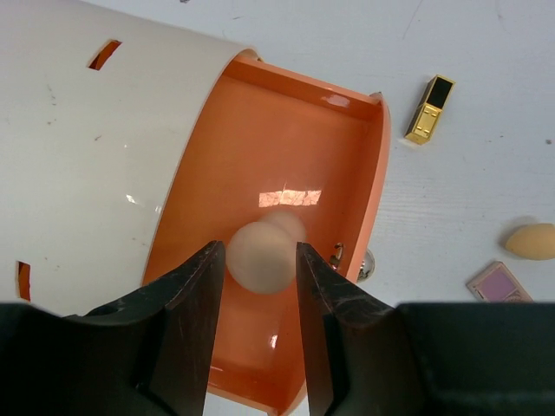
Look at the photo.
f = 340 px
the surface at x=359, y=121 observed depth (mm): 222
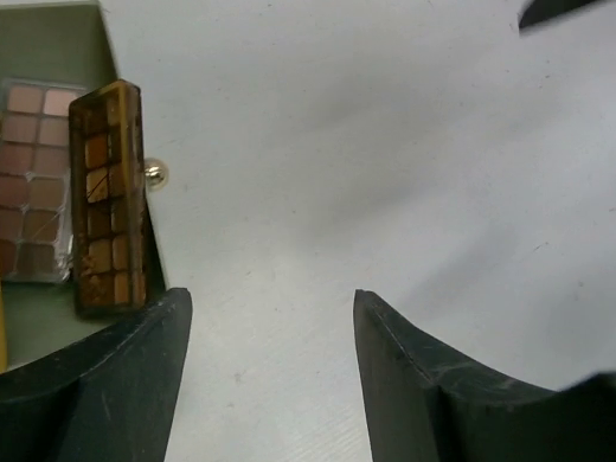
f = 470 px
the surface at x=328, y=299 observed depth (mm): 366
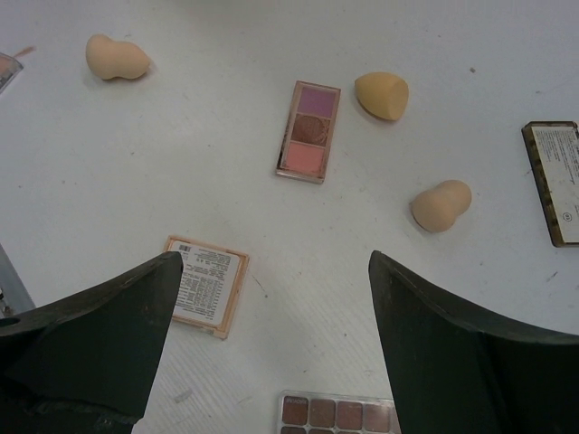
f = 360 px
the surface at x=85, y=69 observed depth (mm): 362
